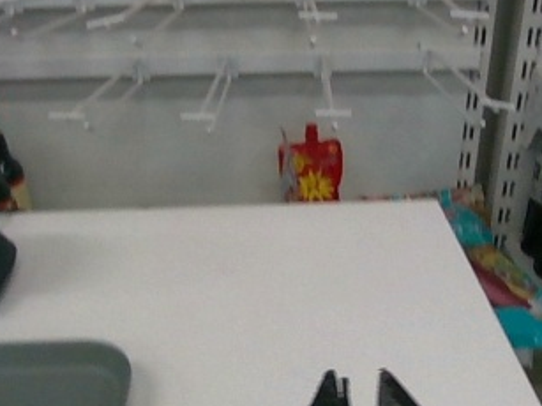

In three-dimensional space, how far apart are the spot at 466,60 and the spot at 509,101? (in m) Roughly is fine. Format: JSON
{"answer_m": 0.10}
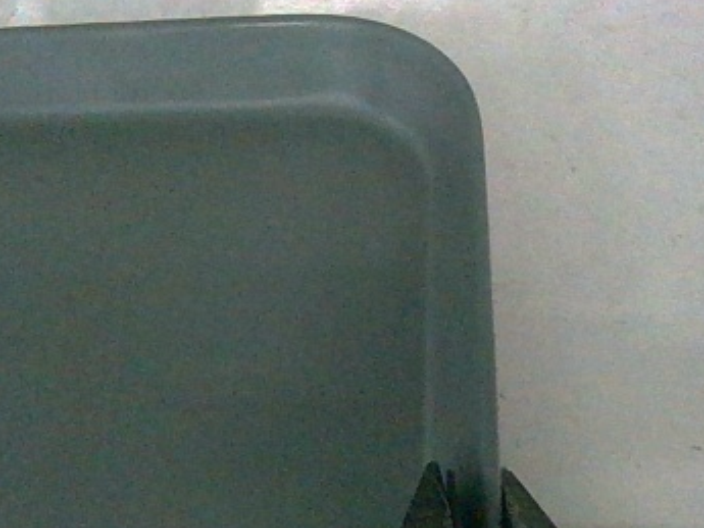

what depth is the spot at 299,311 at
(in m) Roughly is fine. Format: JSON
{"answer_m": 0.13}
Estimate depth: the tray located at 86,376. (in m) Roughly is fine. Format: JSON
{"answer_m": 0.13}
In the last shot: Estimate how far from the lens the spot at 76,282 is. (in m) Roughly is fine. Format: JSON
{"answer_m": 0.14}
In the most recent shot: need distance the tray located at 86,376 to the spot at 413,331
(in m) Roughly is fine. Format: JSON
{"answer_m": 0.05}
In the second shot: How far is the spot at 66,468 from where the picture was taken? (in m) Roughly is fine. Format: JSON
{"answer_m": 0.12}
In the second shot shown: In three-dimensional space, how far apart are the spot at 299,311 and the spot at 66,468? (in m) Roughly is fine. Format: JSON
{"answer_m": 0.04}
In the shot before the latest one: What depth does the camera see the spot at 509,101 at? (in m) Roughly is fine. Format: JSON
{"answer_m": 1.07}
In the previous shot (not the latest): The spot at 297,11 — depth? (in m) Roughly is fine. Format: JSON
{"answer_m": 1.00}
